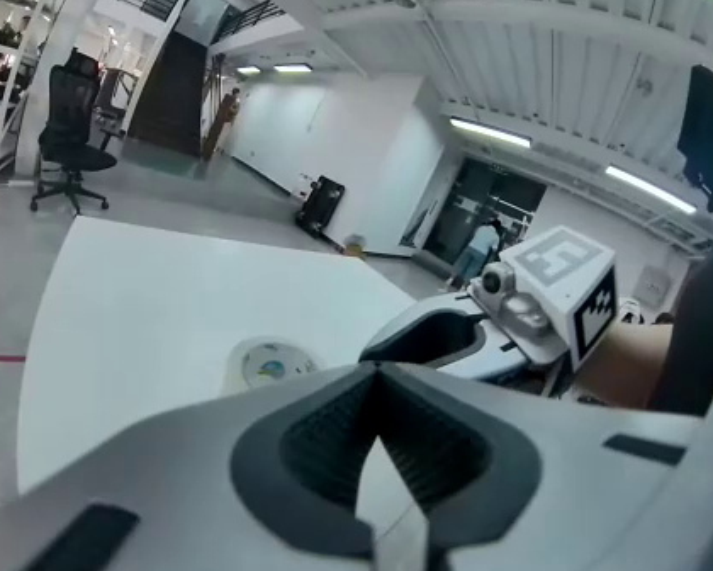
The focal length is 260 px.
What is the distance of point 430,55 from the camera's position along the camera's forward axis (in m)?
2.210

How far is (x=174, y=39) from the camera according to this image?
375.5 centimetres

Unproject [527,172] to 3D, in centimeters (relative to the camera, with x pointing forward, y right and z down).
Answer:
(336.6, 279.6, -177.1)

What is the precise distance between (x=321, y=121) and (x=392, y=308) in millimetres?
4178

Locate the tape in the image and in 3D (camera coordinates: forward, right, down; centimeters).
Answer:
(267, 359), at (29.0, -10.1, 8.6)

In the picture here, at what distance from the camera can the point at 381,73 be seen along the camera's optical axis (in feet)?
9.983

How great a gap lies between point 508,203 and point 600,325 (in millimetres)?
4582

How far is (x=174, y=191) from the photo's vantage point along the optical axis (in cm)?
255.3

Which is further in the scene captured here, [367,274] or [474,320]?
[367,274]

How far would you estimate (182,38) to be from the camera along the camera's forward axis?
3964 millimetres

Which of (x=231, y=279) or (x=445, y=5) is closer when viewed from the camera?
(x=231, y=279)

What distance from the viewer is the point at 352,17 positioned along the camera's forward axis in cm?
183.1

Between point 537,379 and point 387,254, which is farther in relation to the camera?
point 387,254

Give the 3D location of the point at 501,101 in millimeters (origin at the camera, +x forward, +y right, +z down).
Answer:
(2430, 1863, -2323)

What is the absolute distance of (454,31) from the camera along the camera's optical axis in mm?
1638

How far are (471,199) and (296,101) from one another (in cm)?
379.7

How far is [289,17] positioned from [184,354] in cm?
454.4

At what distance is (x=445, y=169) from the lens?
408.7 cm
